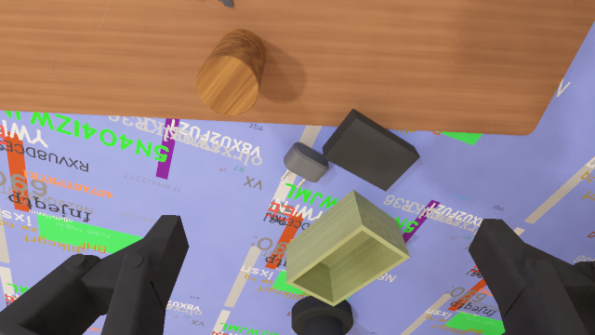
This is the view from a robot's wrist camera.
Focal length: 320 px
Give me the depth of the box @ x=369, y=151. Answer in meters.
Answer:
The depth is 0.289m.
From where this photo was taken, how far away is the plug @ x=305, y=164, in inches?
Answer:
About 11.6in.
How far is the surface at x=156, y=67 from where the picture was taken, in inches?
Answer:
Estimated at 10.3in.
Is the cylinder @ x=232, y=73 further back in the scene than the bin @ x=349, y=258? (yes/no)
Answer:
No
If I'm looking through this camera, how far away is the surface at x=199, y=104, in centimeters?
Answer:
That's 28.2cm.
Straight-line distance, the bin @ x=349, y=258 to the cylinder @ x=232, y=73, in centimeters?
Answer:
Around 28.0cm, point to point.
